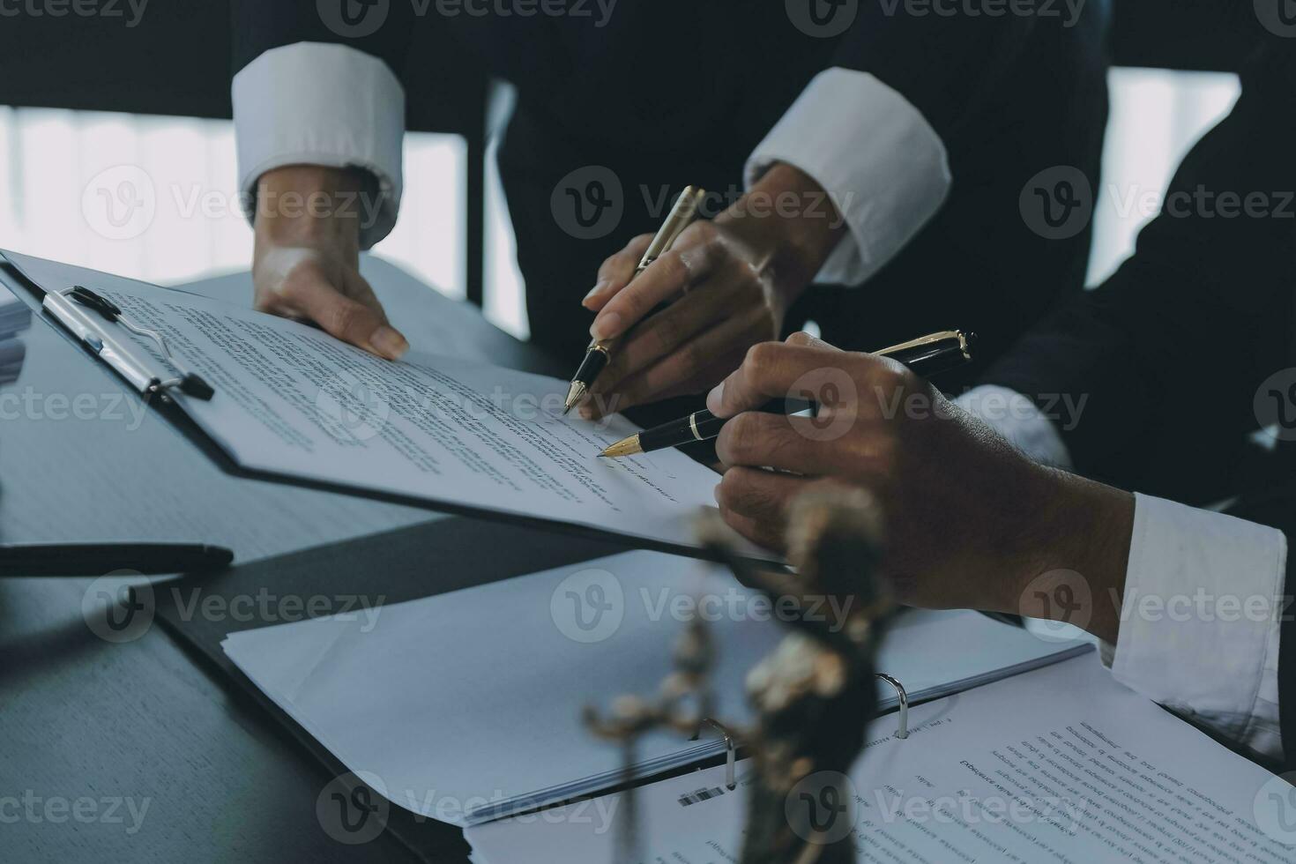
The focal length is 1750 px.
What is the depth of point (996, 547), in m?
0.639
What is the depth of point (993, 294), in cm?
111.4
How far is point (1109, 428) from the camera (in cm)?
90.4
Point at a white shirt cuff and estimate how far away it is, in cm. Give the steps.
Location: (862, 166)
Edges: (818, 75), (898, 249)
Apparent size = sqrt((898 - 818)**2 + (249 - 75)**2) = 192 px
Real size ~ 10.0 cm
Depth = focal length * real size / apparent size = 1750 * 10.0 / 192 = 91.1 cm
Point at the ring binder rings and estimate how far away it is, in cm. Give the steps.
Location: (733, 748)
Edges: (695, 740), (907, 703)
Apparent size = sqrt((907 - 695)**2 + (740 - 703)**2) = 215 px
Real size ~ 7.1 cm
Depth = focal length * real size / apparent size = 1750 * 7.1 / 215 = 57.8 cm
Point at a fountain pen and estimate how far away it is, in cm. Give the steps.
Location: (711, 424)
Edges: (601, 455), (975, 338)
Apparent size = sqrt((975 - 601)**2 + (455 - 338)**2) = 392 px
Real size ~ 15.5 cm
Depth = focal length * real size / apparent size = 1750 * 15.5 / 392 = 69.2 cm
